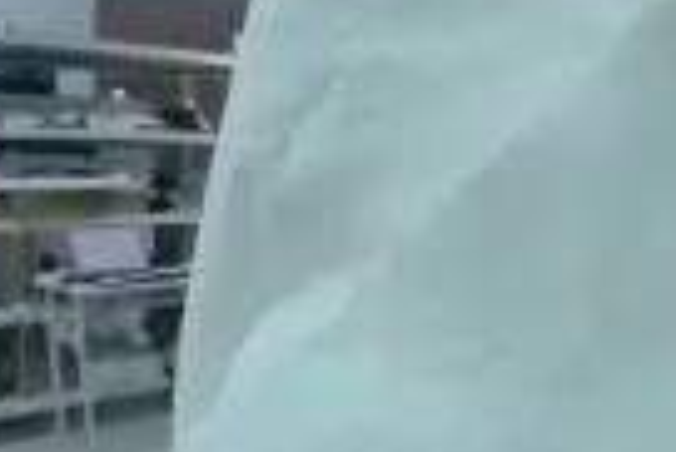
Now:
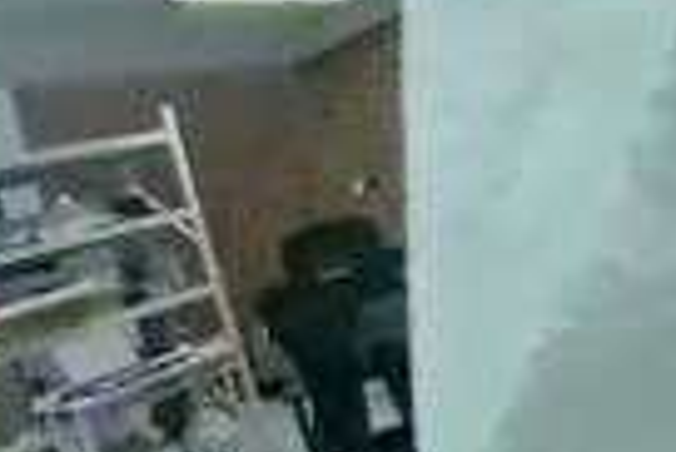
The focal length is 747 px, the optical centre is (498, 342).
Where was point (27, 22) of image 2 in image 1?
out of view
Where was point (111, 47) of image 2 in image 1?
out of view
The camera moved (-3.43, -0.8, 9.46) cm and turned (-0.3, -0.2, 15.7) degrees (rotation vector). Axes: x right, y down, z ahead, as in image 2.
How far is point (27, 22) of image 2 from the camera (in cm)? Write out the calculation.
In image 1: out of view, so can't triangulate
Depth by eye ≈ 346.0 cm
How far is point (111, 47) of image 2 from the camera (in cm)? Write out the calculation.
In image 1: out of view, so can't triangulate
Depth by eye ≈ 390.5 cm
